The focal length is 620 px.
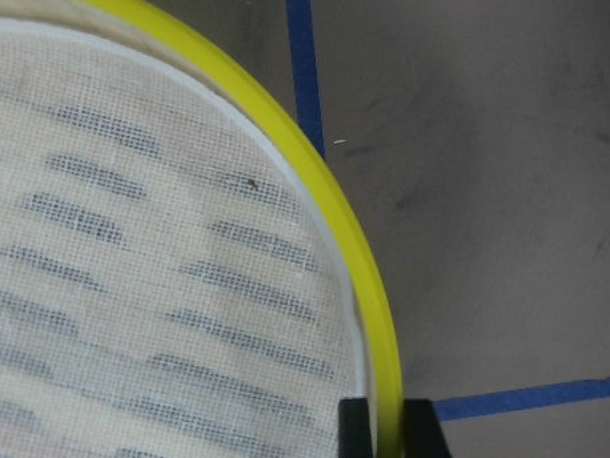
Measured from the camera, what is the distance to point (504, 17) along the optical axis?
0.26m

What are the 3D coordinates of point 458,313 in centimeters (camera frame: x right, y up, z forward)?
(6.8, -3.8, 27.2)

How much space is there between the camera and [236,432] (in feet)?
0.60

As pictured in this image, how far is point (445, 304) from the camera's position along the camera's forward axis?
0.27m

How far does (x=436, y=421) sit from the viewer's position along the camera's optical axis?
0.14 meters

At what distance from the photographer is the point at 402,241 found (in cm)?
26.6

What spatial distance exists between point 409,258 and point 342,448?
0.14 metres

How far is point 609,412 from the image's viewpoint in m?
0.28

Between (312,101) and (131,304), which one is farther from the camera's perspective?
(312,101)

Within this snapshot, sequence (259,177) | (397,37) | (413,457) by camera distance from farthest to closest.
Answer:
1. (397,37)
2. (259,177)
3. (413,457)

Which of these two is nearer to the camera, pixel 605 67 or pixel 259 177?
pixel 259 177

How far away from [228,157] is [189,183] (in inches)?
0.54

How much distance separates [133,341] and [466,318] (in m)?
0.15

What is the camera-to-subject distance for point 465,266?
0.27m

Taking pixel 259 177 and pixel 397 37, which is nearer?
pixel 259 177

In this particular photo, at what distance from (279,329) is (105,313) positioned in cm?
5.0

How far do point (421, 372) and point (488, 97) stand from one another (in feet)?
0.41

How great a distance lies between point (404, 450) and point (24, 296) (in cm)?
11.5

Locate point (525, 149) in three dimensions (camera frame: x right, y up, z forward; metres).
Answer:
(0.096, 0.035, 0.263)

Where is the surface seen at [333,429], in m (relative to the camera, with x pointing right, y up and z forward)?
(0.008, -0.059, 0.183)

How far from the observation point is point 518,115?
26.1 cm

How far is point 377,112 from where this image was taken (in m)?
0.26

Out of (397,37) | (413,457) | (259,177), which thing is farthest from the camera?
(397,37)
